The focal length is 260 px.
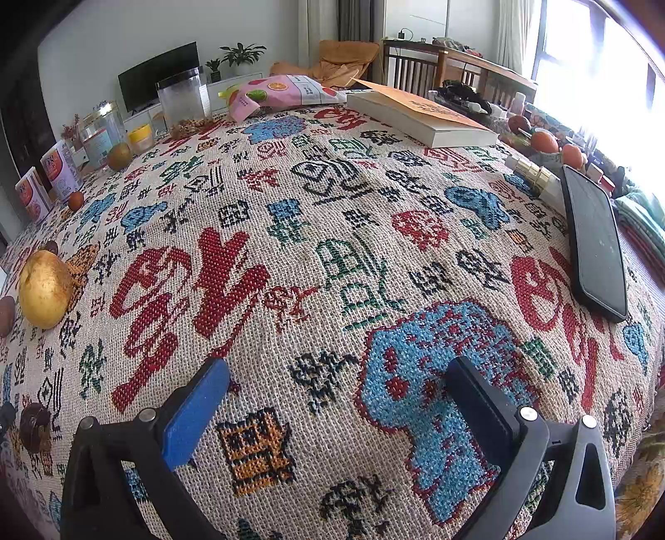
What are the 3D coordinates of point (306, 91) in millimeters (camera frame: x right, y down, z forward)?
(-48, -316, 325)

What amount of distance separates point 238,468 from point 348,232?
0.146 m

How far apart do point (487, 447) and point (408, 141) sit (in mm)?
300

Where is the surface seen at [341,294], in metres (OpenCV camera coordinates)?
(0.003, 0.004, 0.132)

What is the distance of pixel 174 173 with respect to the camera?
9.15 inches

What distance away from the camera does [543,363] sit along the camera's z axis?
10.2 centimetres

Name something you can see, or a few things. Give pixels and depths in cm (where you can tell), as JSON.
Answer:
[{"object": "dark fruit", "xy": [35, 426]}, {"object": "snack bag", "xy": [283, 92], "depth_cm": 30.9}, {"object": "black phone", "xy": [594, 241]}, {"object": "yellow fruit", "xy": [45, 289]}, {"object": "book", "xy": [418, 117], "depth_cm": 24.5}]

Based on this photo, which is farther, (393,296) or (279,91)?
(279,91)

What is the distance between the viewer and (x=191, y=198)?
0.644 feet

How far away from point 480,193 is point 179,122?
0.444 meters

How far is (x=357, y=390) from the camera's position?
4.09 inches

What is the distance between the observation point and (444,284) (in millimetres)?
136

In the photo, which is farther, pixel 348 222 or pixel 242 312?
pixel 348 222

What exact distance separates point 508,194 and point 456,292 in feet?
0.512

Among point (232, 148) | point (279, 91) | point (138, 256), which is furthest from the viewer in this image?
point (279, 91)

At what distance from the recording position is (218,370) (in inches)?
3.79

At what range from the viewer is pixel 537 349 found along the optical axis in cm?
10.7

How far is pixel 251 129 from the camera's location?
0.955 ft
